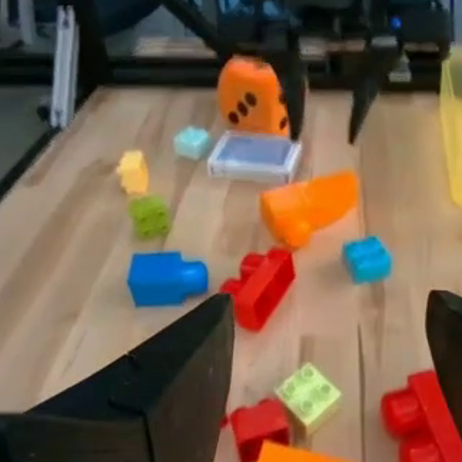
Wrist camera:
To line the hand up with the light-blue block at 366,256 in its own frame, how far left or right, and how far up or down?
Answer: right 4.8 centimetres, down 9.3 centimetres
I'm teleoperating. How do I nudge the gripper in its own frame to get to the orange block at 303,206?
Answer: left 0.4 centimetres, down 6.4 centimetres, forward 31.0 centimetres
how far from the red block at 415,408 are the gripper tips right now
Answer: approx. 20.3 centimetres
